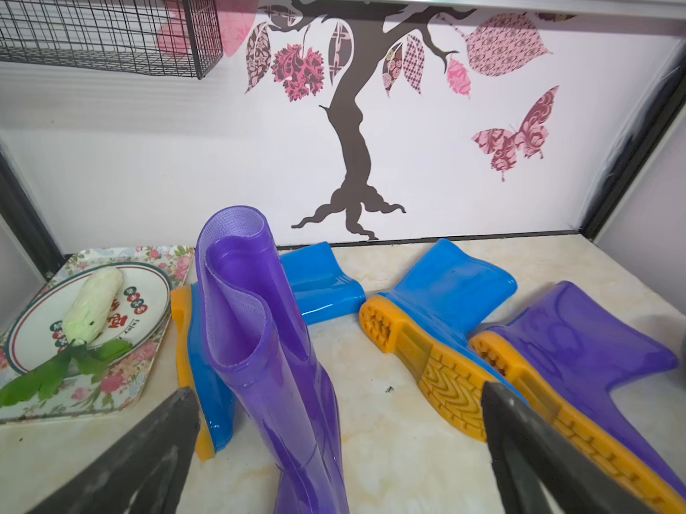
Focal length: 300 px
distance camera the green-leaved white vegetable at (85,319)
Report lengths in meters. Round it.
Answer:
0.41 m
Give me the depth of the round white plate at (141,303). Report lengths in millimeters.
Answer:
473 mm
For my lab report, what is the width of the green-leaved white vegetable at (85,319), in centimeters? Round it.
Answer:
5 cm
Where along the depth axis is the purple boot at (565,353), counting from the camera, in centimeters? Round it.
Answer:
40 cm
